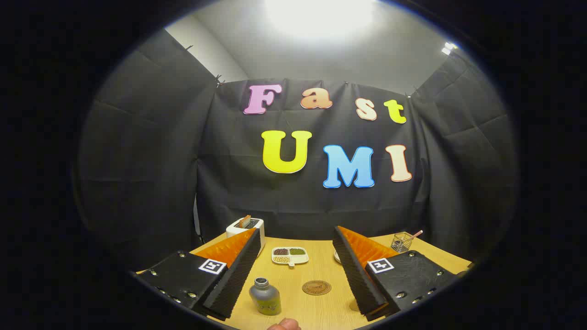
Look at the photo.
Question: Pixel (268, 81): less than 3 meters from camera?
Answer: Yes

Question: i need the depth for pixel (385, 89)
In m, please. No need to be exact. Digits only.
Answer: 1.07

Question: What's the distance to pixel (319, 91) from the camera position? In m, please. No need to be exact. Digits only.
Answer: 1.03

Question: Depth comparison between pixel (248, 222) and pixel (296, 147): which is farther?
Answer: pixel (296, 147)

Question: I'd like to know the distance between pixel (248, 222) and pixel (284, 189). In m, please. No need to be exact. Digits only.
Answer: 0.33

